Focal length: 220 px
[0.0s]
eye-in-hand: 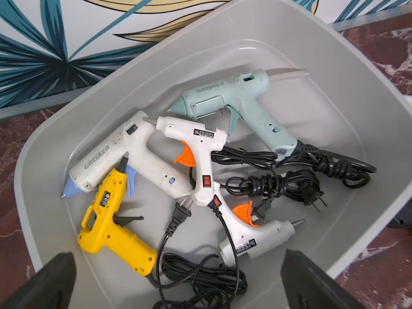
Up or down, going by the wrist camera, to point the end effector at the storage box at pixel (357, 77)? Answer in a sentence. Head up to aim at the storage box at pixel (357, 77).
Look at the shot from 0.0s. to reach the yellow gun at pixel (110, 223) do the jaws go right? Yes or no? No
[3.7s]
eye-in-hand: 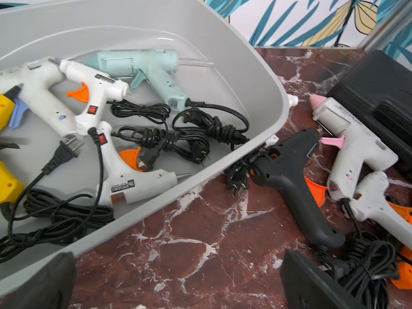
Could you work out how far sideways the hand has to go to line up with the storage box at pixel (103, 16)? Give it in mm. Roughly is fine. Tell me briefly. Should be 130 mm left.
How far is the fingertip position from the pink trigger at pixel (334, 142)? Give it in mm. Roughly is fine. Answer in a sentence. I estimate 391 mm.
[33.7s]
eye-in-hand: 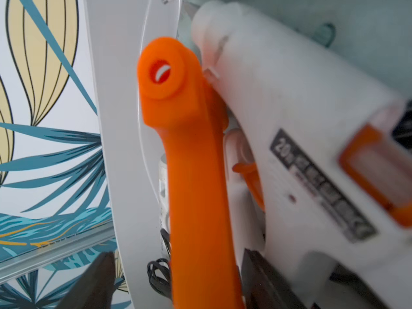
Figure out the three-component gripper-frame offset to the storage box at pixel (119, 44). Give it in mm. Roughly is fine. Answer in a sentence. Move 56 mm left, 67 mm up and 160 mm forward.
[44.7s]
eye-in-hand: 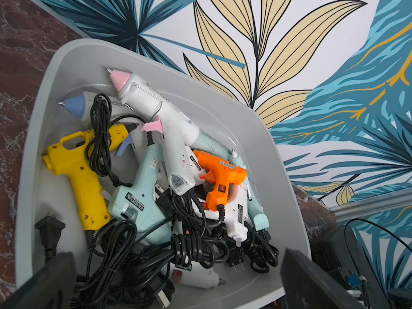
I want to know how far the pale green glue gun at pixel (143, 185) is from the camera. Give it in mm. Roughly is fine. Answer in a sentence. I'd say 288 mm.
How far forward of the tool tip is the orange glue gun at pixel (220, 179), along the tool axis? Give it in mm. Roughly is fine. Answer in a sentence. The orange glue gun at pixel (220, 179) is 220 mm ahead.
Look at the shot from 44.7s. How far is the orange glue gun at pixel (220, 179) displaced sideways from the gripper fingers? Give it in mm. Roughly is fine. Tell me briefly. 66 mm right, approximately.
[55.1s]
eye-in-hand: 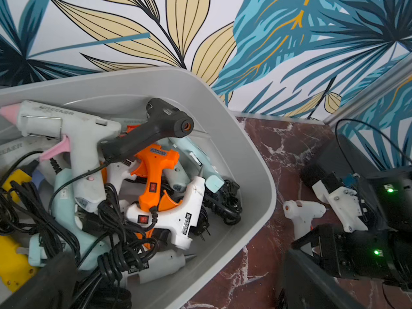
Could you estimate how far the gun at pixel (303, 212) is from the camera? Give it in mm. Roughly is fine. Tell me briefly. Somewhere near 428 mm.
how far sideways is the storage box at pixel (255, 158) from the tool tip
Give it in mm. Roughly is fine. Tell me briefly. 145 mm right, more or less.
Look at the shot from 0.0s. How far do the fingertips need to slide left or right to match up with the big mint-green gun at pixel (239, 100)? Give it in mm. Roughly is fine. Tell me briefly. Looks like 92 mm right.
